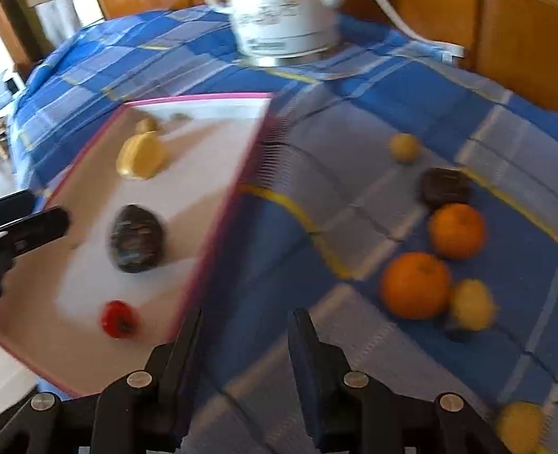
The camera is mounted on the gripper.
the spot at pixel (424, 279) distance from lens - 0.169 metres
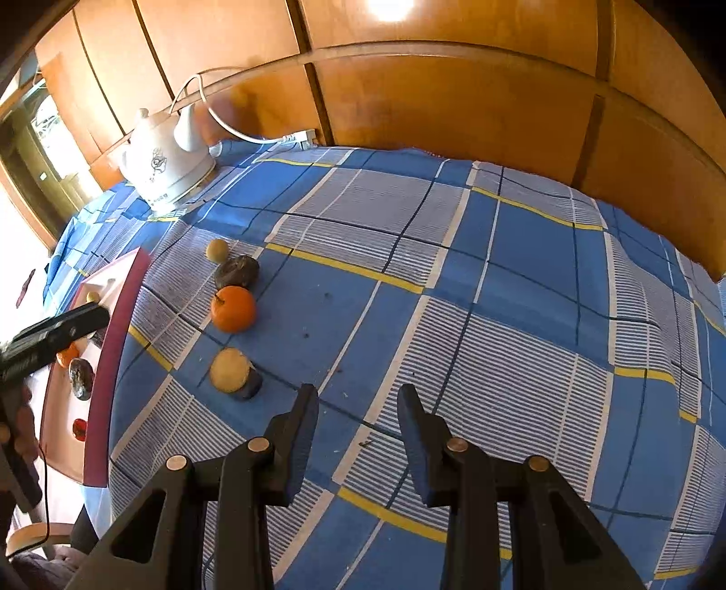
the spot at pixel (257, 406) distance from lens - 0.186 metres
